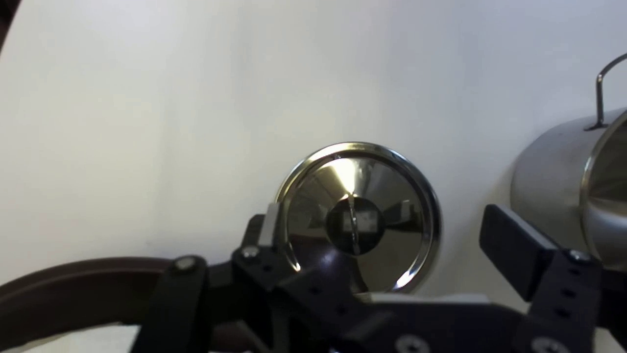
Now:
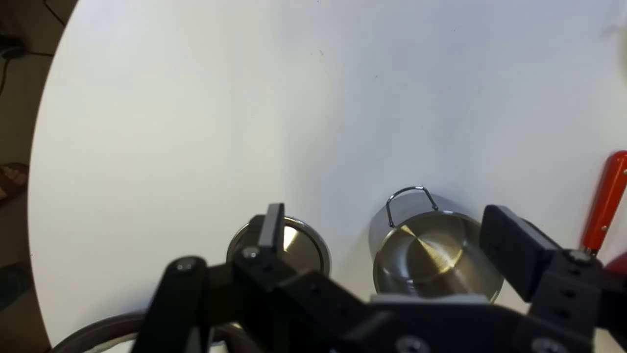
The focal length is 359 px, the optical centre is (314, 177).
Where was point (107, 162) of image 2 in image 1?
[124, 53]
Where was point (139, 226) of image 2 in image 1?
[150, 153]
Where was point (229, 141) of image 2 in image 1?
[306, 32]
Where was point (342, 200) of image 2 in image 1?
[468, 131]
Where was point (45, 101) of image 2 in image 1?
out of view
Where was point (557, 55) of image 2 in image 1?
out of view
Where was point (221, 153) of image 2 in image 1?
[292, 48]
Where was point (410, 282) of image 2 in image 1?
hidden
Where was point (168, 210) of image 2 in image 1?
[199, 131]
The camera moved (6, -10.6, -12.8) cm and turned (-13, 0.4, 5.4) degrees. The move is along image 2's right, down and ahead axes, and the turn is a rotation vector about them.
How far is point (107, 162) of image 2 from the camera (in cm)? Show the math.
Same point in image 1: (124, 53)
Lens distortion: small
Corrected for the turn = (124, 53) rotated by (13, -0.4, -5.4) degrees = (84, -27)
Disparity in y = -27 - 162 = -189 px
Pixels from centre = -27 - 177 = -204 px
Depth = (focal length · move down - pixels from centre · move ahead) / disparity = (359 · (-10.6) - (-204) · (-12.8)) / (-189) = (-3805.4 - 2611.2) / (-189) = -6416.6 / (-189) = 34.0 cm
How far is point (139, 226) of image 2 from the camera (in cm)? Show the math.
Same point in image 1: (150, 153)
Lens distortion: small
Corrected for the turn = (150, 153) rotated by (13, -0.4, -5.4) degrees = (135, 85)
Disparity in y = 85 - 226 = -141 px
Pixels from centre = 85 - 177 = -92 px
Depth = (focal length · move down - pixels from centre · move ahead) / disparity = (359 · (-10.6) - (-92) · (-12.8)) / (-141) = (-3805.4 - 1177.6) / (-141) = -4983 / (-141) = 35.3 cm
